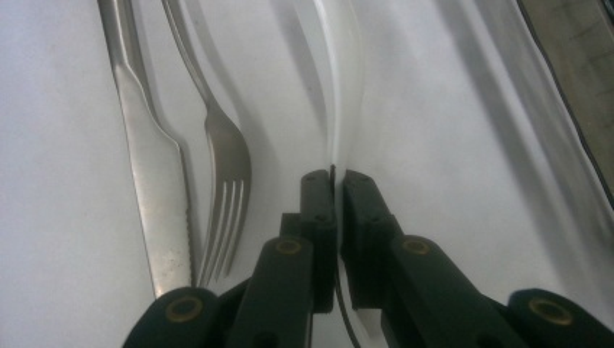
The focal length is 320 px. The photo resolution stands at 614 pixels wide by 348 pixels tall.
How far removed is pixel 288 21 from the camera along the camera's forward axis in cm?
12.0

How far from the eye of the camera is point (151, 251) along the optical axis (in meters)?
0.131

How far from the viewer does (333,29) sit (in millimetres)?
83

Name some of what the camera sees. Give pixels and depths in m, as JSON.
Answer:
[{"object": "spoon", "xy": [333, 87], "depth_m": 0.085}, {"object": "fork", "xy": [217, 145], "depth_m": 0.125}, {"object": "knife", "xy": [149, 145], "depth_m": 0.130}]

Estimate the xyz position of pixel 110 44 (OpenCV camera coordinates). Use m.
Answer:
(-0.083, -0.055, 0.132)

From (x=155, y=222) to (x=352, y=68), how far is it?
0.101 m

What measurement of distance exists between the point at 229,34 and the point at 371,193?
0.087m

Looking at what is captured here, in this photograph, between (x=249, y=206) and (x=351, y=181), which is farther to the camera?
(x=249, y=206)

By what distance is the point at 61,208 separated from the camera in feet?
0.451

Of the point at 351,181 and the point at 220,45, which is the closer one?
the point at 351,181

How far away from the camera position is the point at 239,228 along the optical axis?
0.125 m

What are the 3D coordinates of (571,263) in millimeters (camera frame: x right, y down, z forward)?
(90, 30, 106)

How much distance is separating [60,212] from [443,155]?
16.1 cm

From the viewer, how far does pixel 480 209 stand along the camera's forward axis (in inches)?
4.36

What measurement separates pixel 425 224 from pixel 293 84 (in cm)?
7.1

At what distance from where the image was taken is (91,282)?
0.136 m

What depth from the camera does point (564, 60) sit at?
0.096m
